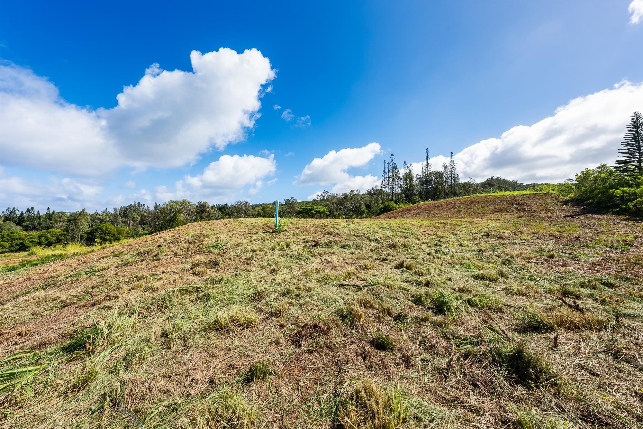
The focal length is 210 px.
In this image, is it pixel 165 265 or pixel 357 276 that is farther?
pixel 165 265

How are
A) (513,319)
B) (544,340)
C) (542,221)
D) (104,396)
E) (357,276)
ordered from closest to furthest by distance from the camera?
(104,396) < (544,340) < (513,319) < (357,276) < (542,221)

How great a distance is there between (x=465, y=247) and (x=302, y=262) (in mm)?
5778

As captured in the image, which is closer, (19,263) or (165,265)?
(165,265)

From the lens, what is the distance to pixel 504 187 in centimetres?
5400

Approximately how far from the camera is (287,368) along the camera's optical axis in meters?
2.27

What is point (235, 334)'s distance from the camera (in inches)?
113

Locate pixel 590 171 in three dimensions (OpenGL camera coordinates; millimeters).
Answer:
(22243, 3590, -17109)

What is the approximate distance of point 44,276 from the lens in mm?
5980

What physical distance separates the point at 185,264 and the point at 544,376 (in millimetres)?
7445

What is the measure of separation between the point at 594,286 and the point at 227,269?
7.84m

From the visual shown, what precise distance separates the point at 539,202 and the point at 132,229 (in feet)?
281

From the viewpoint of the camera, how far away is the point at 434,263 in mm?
5613

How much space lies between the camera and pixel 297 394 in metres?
1.95

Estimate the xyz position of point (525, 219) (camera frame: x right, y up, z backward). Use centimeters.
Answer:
(1322, -35, -1343)

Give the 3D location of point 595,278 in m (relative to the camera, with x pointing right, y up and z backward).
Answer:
(5.54, -1.29, -4.18)

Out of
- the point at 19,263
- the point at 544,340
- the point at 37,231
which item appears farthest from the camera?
the point at 37,231

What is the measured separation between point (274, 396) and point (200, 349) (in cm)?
127

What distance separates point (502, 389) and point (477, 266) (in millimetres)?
4024

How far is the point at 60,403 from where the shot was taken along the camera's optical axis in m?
1.89

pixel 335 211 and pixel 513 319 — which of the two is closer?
pixel 513 319

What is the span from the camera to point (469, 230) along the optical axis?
34.5 feet

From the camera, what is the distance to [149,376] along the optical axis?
2.19 metres
